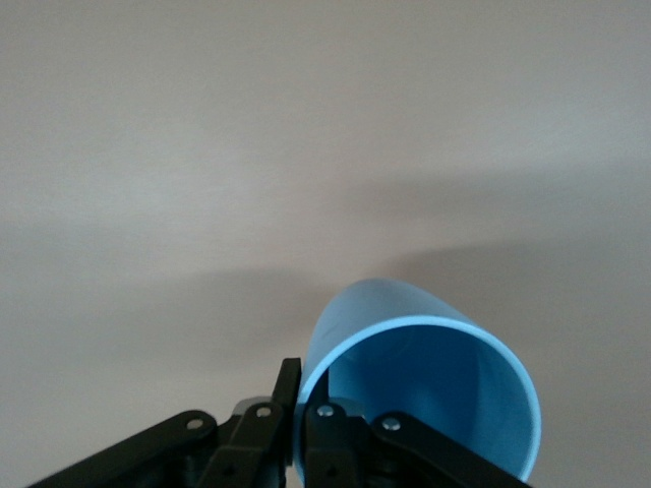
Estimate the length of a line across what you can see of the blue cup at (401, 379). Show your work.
Actual size ≈ 7.2 cm
Opposite edges: (302, 379), (531, 380)
Apparent size = sqrt((531 - 302)^2 + (380 - 379)^2) = 229 px
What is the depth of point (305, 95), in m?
0.28
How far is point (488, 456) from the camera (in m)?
0.14
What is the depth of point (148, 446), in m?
0.10
